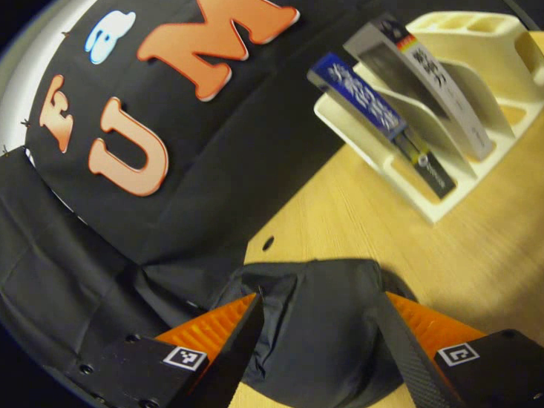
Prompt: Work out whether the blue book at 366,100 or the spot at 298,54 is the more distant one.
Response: spot at 298,54

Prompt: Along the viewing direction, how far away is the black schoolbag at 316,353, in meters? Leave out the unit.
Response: 0.251

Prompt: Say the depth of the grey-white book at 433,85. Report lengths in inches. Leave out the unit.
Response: 7.4

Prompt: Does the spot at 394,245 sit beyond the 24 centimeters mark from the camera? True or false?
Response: True.

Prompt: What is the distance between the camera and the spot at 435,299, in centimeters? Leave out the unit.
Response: 20.3

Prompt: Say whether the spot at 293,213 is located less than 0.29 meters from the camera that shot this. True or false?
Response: False.

